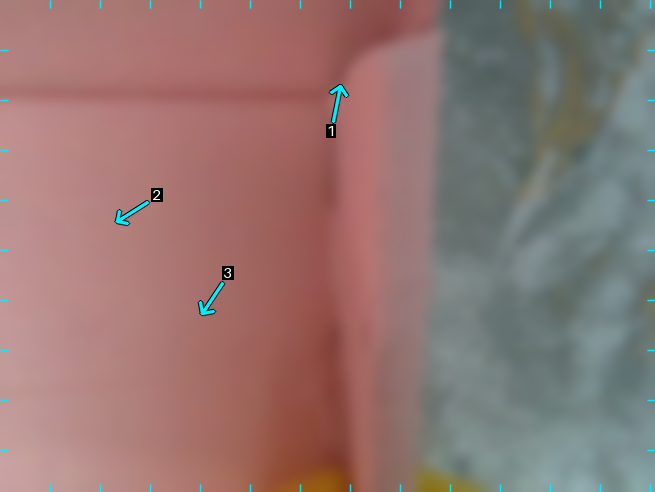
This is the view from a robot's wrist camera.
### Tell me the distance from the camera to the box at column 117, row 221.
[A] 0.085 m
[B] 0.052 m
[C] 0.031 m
A

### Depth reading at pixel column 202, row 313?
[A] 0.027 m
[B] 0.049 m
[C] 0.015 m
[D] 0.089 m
D

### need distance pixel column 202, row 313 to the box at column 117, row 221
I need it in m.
0.018 m

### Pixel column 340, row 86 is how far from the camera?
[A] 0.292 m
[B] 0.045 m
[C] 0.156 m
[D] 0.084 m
D

